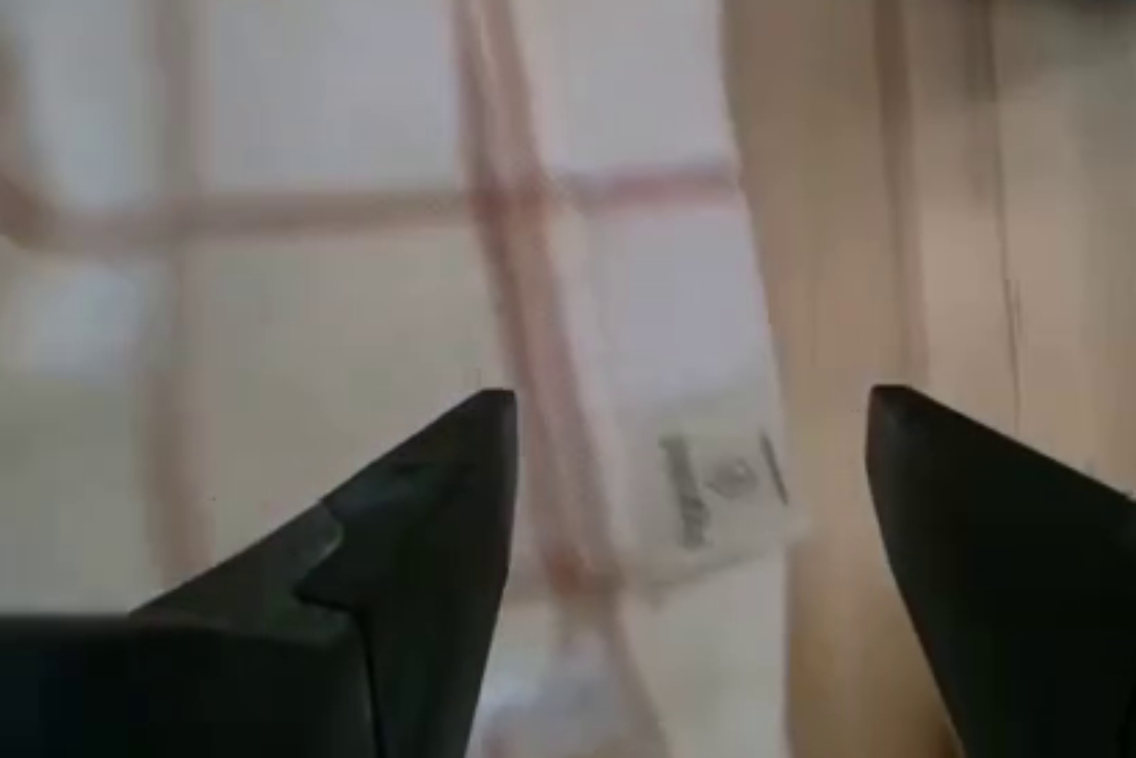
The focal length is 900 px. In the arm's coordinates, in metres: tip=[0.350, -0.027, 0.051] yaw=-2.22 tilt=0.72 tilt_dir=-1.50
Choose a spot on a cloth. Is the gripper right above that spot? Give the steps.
Cloth: at (236, 153)
Spot straight below the gripper: (465, 419)
Error right in the picture ≈ -0.042 m
Error up in the picture ≈ 0.044 m
Picture right, in the arm's axes = (cos(yaw), sin(yaw)) = (cos(-2.22), sin(-2.22)) = (-0.605, -0.797)
Picture up, in the arm's axes = (-sin(yaw), cos(yaw)) = (0.797, -0.605)
Move = error right * picture right + error up * picture up = -0.042 * (-0.605, -0.797) + 0.044 * (0.797, -0.605) = (0.060, 0.007) m
New position = tip + move = (0.350, -0.027) + (0.060, 0.007) = (0.410, -0.020) m
Length of the move = sqrt(0.060^2 + 0.007^2) = 0.060 m
Lined up (within 0.02 m)? 0.060 >= 0.02, so no
